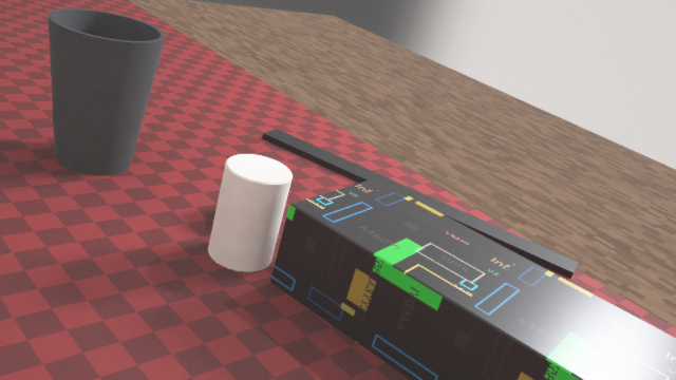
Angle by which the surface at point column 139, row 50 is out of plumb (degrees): 6
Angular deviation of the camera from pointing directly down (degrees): 67
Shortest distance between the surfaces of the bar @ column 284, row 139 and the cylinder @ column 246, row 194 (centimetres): 14.9
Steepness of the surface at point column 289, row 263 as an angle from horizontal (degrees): 90
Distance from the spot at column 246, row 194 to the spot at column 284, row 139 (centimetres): 21.4
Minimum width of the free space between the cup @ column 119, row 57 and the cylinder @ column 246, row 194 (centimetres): 8.8
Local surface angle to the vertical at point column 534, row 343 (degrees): 89
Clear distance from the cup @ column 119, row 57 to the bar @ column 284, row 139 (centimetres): 12.9
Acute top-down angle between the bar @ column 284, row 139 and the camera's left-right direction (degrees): 29
